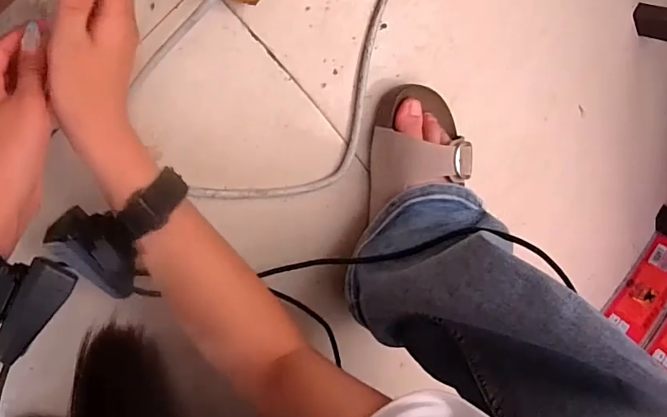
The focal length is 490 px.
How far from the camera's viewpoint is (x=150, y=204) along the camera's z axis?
29.1 cm

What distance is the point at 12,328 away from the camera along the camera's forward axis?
0.764 feet

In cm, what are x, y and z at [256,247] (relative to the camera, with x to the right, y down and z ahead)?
(-7.1, 3.6, 44.8)

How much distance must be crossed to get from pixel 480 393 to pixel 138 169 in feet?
0.93

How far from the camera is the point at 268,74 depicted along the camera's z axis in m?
0.40

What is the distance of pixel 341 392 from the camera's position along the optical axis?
300mm

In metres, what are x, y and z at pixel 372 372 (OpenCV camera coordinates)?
(0.052, 0.178, 0.526)

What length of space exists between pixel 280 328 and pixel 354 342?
209 mm

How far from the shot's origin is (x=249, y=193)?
1.406ft

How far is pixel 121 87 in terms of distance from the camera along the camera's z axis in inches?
10.92

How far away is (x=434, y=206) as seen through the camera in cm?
43.1

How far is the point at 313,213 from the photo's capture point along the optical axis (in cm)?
46.4

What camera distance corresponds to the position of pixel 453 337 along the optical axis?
0.39m

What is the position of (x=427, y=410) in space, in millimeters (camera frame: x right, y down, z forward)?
(61, 111, 260)
